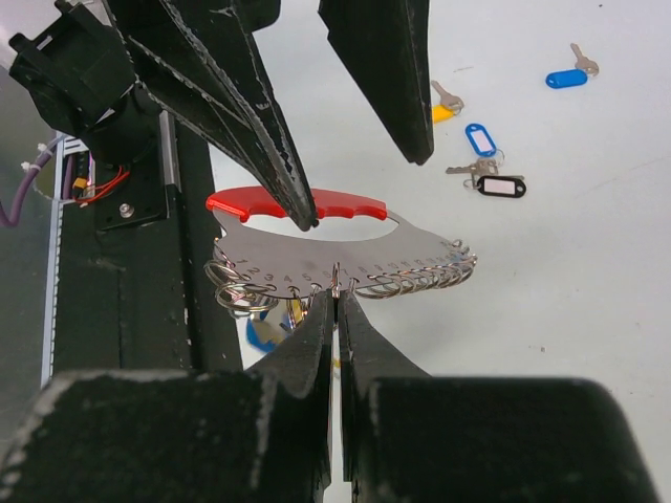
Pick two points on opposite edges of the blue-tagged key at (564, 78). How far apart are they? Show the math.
Actual span ≈ 4.9 cm
Endpoints: (546, 81), (587, 76)
Span in the image = √((587 − 546)² + (81 − 76)²) = 41 px
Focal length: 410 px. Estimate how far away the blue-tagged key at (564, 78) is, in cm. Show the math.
Depth = focal length × actual span ÷ span in the image = 410 × 4.9 ÷ 41 = 49.0 cm
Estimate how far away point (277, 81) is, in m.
0.49
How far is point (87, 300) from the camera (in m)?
0.38
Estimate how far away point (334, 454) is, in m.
0.10
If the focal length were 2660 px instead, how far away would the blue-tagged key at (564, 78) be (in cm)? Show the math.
Depth = focal length × actual span ÷ span in the image = 2660 × 4.9 ÷ 41 = 317.9 cm
